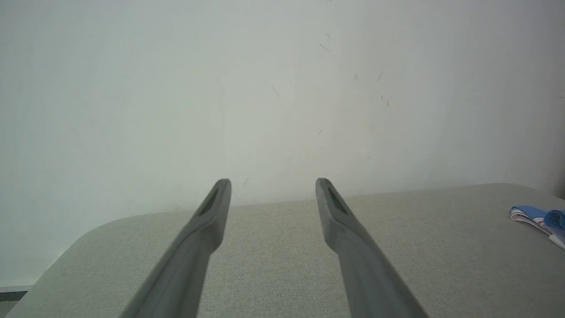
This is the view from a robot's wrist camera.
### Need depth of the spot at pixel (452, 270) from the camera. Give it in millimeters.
266

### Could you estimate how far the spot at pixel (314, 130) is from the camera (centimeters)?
56.5

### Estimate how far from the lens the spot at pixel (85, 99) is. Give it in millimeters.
460

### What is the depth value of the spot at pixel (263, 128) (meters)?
0.546

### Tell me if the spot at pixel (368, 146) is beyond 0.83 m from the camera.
No.

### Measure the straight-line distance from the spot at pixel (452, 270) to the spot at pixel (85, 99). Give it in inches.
28.5

